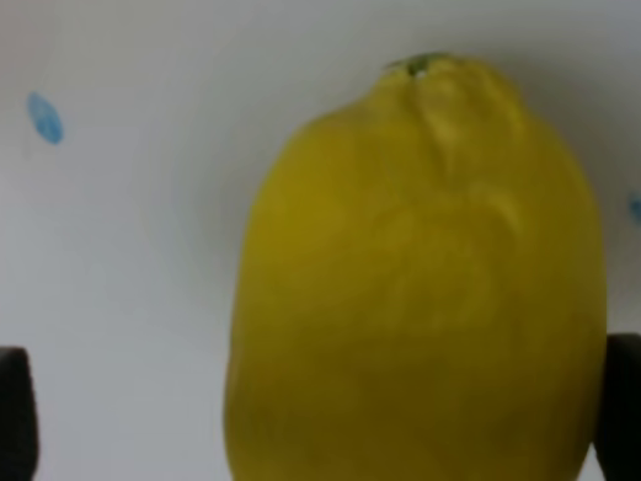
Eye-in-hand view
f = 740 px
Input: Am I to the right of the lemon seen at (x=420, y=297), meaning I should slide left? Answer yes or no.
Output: no
